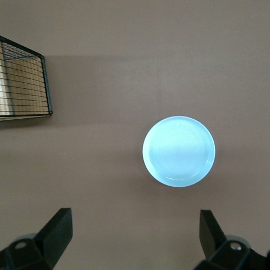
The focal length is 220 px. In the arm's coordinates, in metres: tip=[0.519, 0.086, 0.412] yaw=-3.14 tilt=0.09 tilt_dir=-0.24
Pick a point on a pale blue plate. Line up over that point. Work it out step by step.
Pale blue plate: at (179, 150)
Where the gripper would land: (160, 143)
Error right in the picture ≈ 0.048 m
Error up in the picture ≈ -0.018 m
Picture right, in the arm's axes = (cos(yaw), sin(yaw)) = (cos(-3.14), sin(-3.14)) = (-1.000, -0.002)
Picture up, in the arm's axes = (-sin(yaw), cos(yaw)) = (0.002, -1.000)
Move = error right * picture right + error up * picture up = 0.048 * (-1.000, -0.002) + (-0.018) * (0.002, -1.000) = (-0.048, 0.018) m
Goal = tip + move = (0.519, 0.086) + (-0.048, 0.018) = (0.471, 0.104) m
Length of the move = sqrt((-0.048)^2 + 0.018^2) = 0.051 m
Lined up before the move (within 0.02 m)? 0.051 >= 0.02, so no
